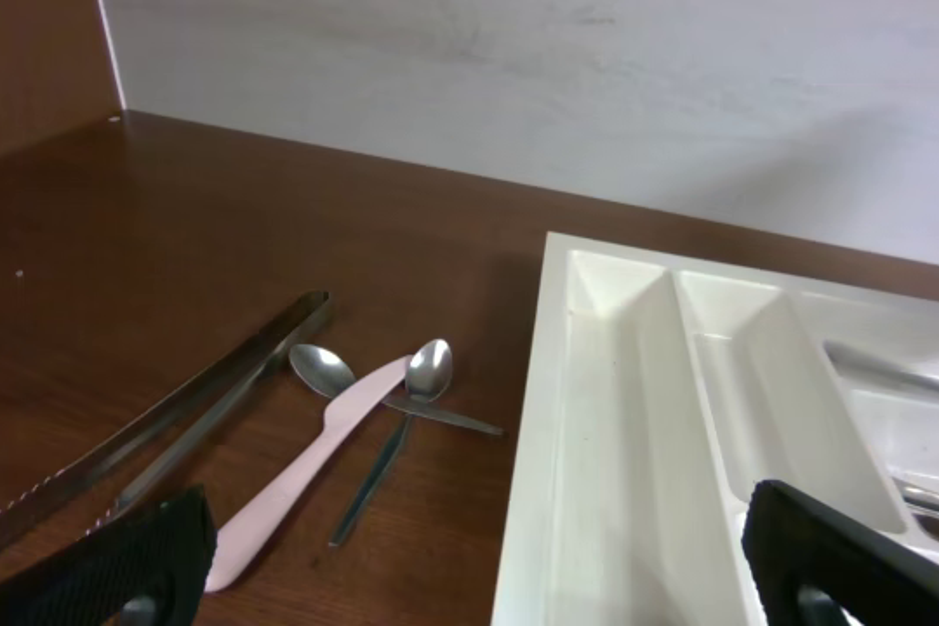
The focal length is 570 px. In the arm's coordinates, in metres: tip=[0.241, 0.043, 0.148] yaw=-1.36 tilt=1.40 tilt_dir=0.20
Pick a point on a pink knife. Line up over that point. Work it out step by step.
Pink knife: at (244, 532)
Going straight down, the gripper lands: below the image
Error right in the image ≈ -0.089 m
Error up in the image ≈ 0.087 m
Image right, in the arm's axes = (cos(yaw), sin(yaw)) = (cos(-1.36), sin(-1.36)) = (0.209, -0.978)
Image up, in the arm's axes = (-sin(yaw), cos(yaw)) = (0.978, 0.209)
Move = error right · image right + error up · image up = -0.089 · (0.209, -0.978) + 0.087 · (0.978, 0.209) = (0.066, 0.105) m
Target = tip + move = (0.241, 0.043) + (0.066, 0.105) = (0.307, 0.148) m
Length of the move = √(0.066² + 0.105²) = 0.124 m
Lined up to begin with (within 0.02 m)? 0.124 ≥ 0.02, so no
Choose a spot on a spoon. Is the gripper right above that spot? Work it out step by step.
Spoon: at (430, 366)
Going straight down, the gripper lands: below the image
Error right in the image ≈ -0.015 m
Error up in the image ≈ 0.192 m
Image right, in the arm's axes = (cos(yaw), sin(yaw)) = (cos(-1.36), sin(-1.36)) = (0.209, -0.978)
Image up, in the arm's axes = (-sin(yaw), cos(yaw)) = (0.978, 0.209)
Move = error right · image right + error up · image up = -0.015 · (0.209, -0.978) + 0.192 · (0.978, 0.209) = (0.185, 0.055) m
Target = tip + move = (0.241, 0.043) + (0.185, 0.055) = (0.426, 0.098) m
Length of the move = √(0.185² + 0.055²) = 0.193 m
Lined up (within 0.02 m)? 0.193 ≥ 0.02, so no
